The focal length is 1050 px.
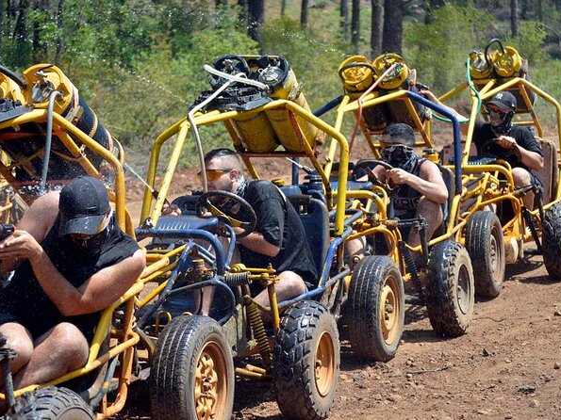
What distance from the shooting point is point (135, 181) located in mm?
15529

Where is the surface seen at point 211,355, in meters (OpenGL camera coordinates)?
(-0.34, -0.73, -5.27)

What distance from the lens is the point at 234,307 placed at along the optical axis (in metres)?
5.73

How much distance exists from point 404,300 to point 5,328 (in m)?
3.49

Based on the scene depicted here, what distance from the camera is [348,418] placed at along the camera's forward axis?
603 cm

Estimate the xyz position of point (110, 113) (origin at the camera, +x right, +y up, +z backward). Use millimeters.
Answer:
(-2771, 1578, -17195)

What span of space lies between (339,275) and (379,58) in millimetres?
3207

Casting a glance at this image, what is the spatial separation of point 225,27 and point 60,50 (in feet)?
19.0

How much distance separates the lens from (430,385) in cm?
663

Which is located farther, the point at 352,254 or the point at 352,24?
the point at 352,24

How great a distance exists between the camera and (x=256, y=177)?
8.18 metres

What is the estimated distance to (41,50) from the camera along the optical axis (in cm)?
1801

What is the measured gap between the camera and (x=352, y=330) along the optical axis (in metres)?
6.84

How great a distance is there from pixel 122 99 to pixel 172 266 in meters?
12.3

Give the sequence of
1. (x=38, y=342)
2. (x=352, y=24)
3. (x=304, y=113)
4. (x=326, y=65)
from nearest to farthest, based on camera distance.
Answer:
(x=38, y=342)
(x=304, y=113)
(x=326, y=65)
(x=352, y=24)

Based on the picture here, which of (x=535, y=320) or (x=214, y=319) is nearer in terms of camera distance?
(x=214, y=319)

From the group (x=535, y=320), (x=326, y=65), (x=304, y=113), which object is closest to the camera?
(x=304, y=113)

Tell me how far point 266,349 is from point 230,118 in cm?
162

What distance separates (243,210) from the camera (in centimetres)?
632

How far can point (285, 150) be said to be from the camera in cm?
764

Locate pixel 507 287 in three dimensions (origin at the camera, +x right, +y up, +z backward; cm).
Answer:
(210, -72, -971)

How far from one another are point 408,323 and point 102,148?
13.1ft

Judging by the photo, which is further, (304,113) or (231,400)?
(304,113)
